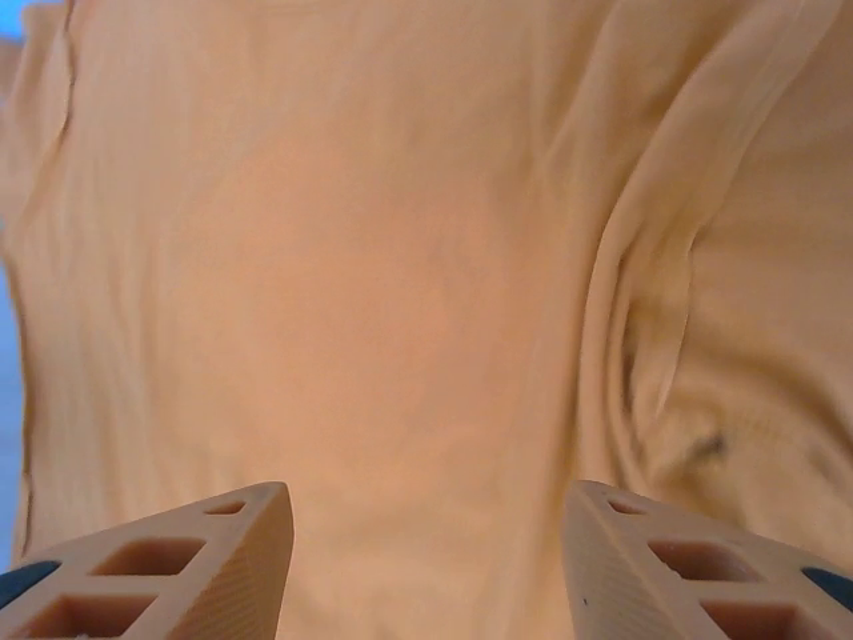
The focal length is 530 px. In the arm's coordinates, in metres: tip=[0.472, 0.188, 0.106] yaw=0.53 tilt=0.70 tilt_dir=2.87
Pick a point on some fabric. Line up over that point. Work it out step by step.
Fabric: pixel (373, 267)
Spot straight below the gripper: (573, 421)
Gap right in the picture ≈ -0.082 m
Gap up in the picture ≈ 0.056 m
Picture right, in the arm's axes = (cos(yaw), sin(yaw)) = (cos(0.53), sin(0.53)) = (0.863, 0.506)
Picture up, in the arm's axes = (-sin(yaw), cos(yaw)) = (-0.506, 0.863)
Move = gap right * picture right + gap up * picture up = -0.082 * (0.863, 0.506) + 0.056 * (-0.506, 0.863) = (-0.099, 0.007) m
Goal = tip + move = (0.472, 0.188) + (-0.099, 0.007) = (0.373, 0.195) m
Distance to move = sqrt((-0.099)^2 + 0.007^2) = 0.099 m
Lined up already (within 0.02 m)? 0.099 >= 0.02, so no
